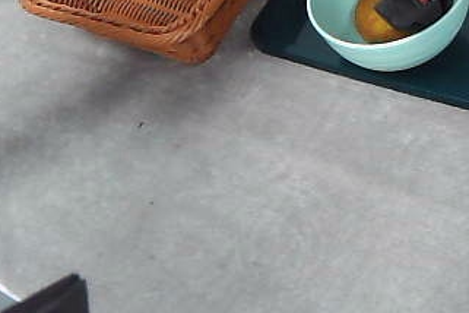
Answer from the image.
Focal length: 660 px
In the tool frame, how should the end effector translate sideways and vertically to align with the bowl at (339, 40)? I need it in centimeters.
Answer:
right by 0.8 cm / down by 3.6 cm
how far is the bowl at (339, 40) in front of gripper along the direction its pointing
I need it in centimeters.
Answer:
36.7 cm
